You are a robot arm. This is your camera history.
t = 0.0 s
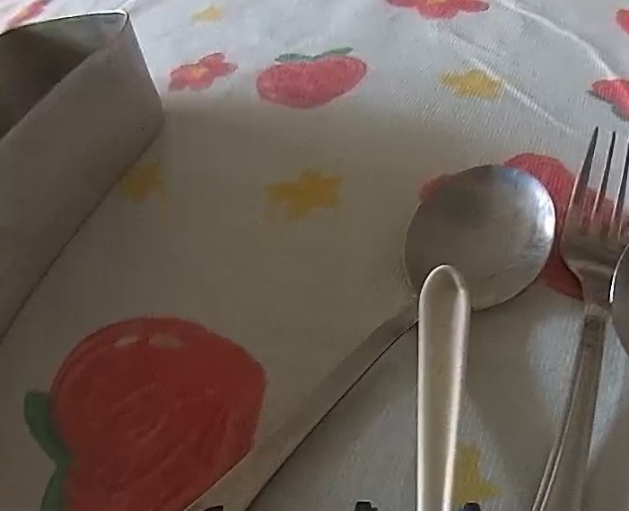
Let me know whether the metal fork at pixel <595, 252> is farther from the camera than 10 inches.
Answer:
No.
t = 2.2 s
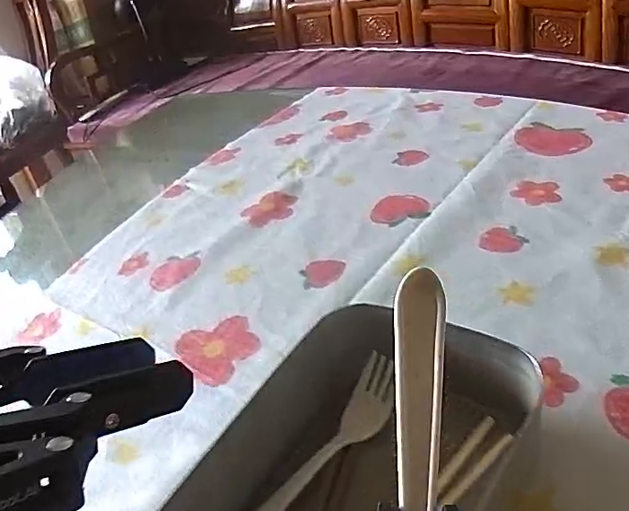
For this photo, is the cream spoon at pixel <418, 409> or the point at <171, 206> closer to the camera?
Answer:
The cream spoon at pixel <418, 409>.
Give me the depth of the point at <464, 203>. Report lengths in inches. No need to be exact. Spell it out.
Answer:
Eighteen inches.
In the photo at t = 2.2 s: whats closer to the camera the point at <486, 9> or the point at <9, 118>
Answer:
The point at <486, 9>.
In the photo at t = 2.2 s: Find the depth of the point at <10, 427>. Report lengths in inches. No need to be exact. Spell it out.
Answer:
Five inches.
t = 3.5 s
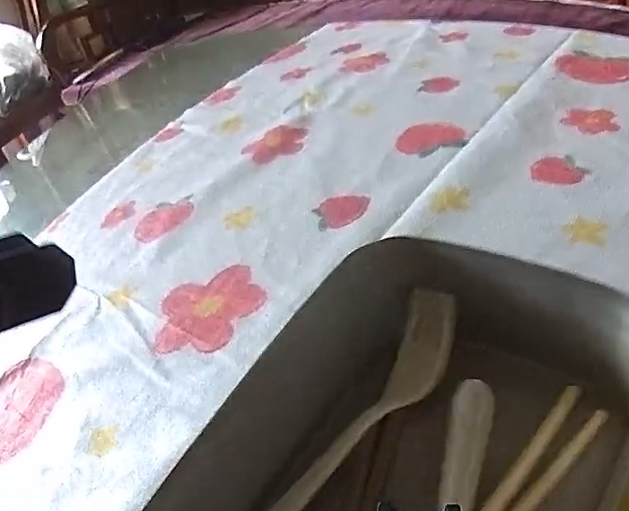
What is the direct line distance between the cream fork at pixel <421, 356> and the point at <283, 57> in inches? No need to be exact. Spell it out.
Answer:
Twenty inches.
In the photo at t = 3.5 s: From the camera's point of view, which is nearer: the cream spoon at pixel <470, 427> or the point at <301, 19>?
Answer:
The cream spoon at pixel <470, 427>.
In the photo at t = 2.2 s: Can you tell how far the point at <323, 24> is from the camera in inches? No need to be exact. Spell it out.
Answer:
Sixty inches.
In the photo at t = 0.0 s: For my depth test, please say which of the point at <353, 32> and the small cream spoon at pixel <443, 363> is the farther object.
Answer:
The point at <353, 32>.
